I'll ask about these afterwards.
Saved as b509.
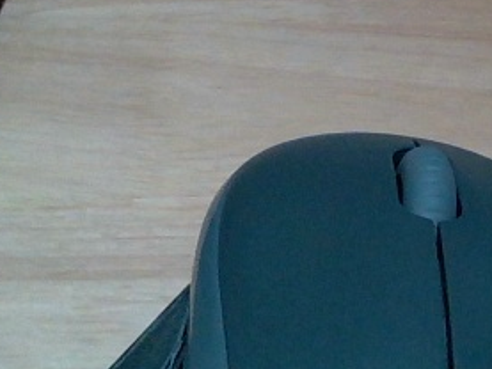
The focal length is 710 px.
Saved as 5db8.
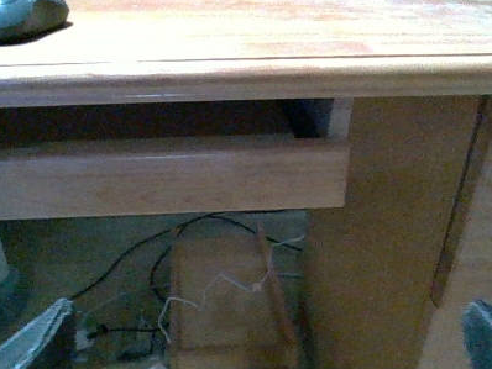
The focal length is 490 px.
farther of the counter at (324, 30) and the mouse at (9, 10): The counter
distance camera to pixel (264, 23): 42 centimeters
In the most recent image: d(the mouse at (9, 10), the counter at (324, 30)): 23 centimeters
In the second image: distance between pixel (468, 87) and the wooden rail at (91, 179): 26 centimeters
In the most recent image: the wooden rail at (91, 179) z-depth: 33 centimeters
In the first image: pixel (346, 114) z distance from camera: 23 centimeters
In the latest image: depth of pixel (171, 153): 33 centimeters
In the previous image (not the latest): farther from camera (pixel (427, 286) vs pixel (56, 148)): Pixel (56, 148)
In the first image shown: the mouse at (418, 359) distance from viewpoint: 7 centimeters
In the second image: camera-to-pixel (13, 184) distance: 33 centimeters
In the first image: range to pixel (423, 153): 10 centimeters
